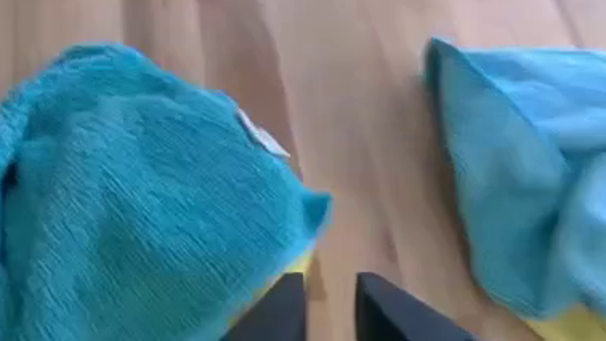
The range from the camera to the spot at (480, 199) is 26.7 cm.
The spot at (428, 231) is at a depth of 28.8 cm.
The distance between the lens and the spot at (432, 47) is 31.2 cm.
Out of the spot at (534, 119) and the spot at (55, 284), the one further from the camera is the spot at (534, 119).
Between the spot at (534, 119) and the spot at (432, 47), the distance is 7.5 cm.
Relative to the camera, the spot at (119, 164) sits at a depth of 19.1 cm.
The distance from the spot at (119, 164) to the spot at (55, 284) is 5.1 cm.
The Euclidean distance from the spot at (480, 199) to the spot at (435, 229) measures 3.3 cm.
